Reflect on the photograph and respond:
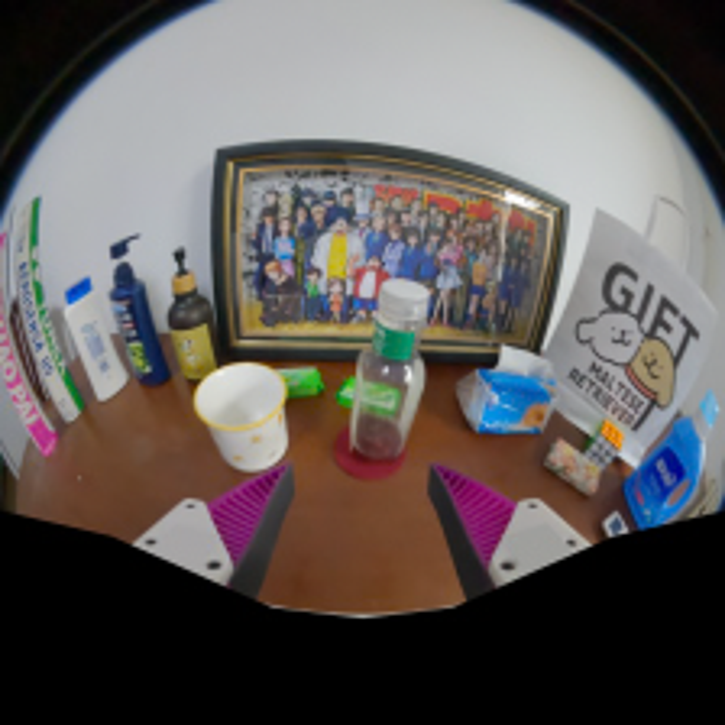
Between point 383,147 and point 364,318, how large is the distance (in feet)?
0.874

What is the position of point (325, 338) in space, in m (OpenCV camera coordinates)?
(-0.063, -0.037, 0.451)

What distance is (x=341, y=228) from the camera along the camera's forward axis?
37.8 centimetres

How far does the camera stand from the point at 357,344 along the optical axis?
45.3 cm

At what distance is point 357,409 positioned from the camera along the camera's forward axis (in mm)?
271

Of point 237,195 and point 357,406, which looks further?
point 237,195

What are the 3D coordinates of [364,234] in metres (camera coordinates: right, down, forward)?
(0.000, -0.185, 0.385)

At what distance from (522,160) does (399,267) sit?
0.347 metres

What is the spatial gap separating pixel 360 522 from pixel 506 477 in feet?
0.639

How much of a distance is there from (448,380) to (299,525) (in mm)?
326

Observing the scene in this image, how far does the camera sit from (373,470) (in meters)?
0.309

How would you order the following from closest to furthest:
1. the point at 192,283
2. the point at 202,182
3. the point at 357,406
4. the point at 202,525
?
the point at 202,525
the point at 357,406
the point at 192,283
the point at 202,182

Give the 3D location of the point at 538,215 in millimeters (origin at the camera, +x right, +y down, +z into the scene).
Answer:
(315, -263, 385)

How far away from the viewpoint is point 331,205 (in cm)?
36.3

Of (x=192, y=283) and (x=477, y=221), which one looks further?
(x=477, y=221)

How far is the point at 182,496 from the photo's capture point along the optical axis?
9.45 inches

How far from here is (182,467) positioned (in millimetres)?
270

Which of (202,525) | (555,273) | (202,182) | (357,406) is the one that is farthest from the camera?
(555,273)

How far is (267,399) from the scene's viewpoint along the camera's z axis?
309mm

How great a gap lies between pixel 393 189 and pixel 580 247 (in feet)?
1.600

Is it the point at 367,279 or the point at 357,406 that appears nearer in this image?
the point at 357,406

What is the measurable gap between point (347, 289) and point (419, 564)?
0.375m

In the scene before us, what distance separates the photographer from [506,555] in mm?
63
